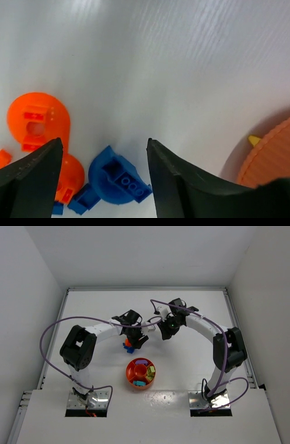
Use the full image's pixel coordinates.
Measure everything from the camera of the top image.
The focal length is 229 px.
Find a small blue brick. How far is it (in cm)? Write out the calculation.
Location: (83, 197)
Edge pixels: (74, 211), (94, 191)
Apparent size = sqrt((94 - 74)^2 + (211 - 191)^2) = 28 px
Actual size ≈ 2.5 cm
Distance = focal length * actual size / apparent size = 229 * 2.5 / 28 = 20.4 cm
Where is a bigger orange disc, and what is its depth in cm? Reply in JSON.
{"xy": [38, 118], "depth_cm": 15.7}
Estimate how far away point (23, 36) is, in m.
0.153
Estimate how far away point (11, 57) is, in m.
0.157
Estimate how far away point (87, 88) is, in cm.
16.9
